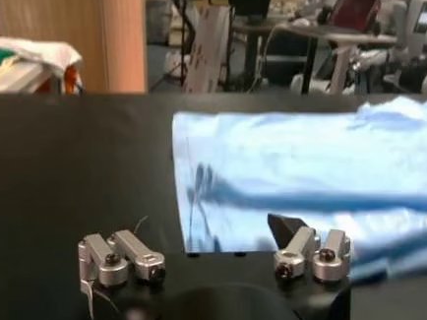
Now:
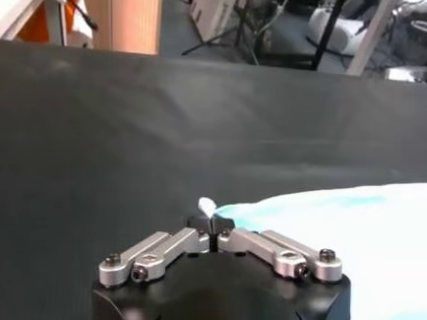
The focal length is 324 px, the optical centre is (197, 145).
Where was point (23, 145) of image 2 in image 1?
[23, 136]
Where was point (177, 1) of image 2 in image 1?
[171, 85]
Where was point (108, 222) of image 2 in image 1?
[72, 163]
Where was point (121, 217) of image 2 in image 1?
[80, 161]
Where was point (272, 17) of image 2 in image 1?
[251, 84]
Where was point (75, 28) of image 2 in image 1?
hidden
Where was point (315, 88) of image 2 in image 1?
[235, 100]
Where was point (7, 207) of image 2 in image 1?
[11, 159]
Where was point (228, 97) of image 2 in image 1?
[167, 109]
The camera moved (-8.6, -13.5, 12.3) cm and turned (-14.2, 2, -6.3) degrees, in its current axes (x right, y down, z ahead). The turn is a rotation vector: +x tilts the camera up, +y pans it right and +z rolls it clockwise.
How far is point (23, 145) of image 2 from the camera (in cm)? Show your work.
Match in image 1: (23, 136)
Lens distortion: small
Corrected for the turn = (23, 136) rotated by (14.2, -2, 6.3) degrees = (6, 31)
Disparity in y = 31 - 145 = -114 px
Pixels from centre = 31 - 145 = -114 px
Depth = (focal length * move down - pixels from centre * move ahead) / disparity = (324 * (-13.5) - (-114) * 12.3) / (-114) = (-4374 - (-1402.2)) / (-114) = -2971.8 / (-114) = 26.1 cm
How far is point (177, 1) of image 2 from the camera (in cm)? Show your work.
Match in image 1: (171, 85)
Lens distortion: small
Corrected for the turn = (171, 85) rotated by (14.2, -2, 6.3) degrees = (169, -8)
Disparity in y = -8 - 1 = -9 px, too small to triangulate
Estimated depth ~ 319.7 cm
